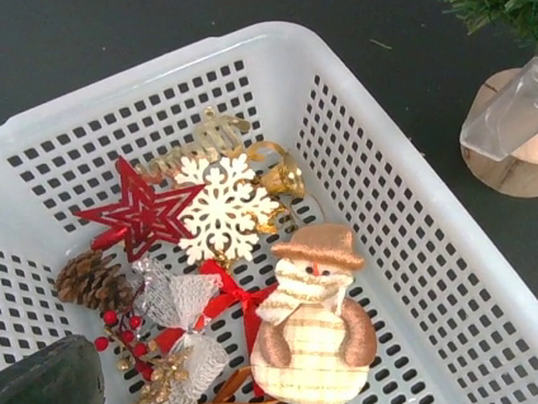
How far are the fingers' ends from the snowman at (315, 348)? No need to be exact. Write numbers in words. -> twenty-four centimetres
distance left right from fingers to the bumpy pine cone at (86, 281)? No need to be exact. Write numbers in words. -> left sixteen centimetres
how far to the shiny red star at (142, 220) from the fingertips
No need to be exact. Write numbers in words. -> twenty-nine centimetres
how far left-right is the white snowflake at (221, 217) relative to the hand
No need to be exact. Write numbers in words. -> left eight centimetres
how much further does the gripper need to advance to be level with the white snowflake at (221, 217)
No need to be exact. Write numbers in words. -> twenty-five centimetres
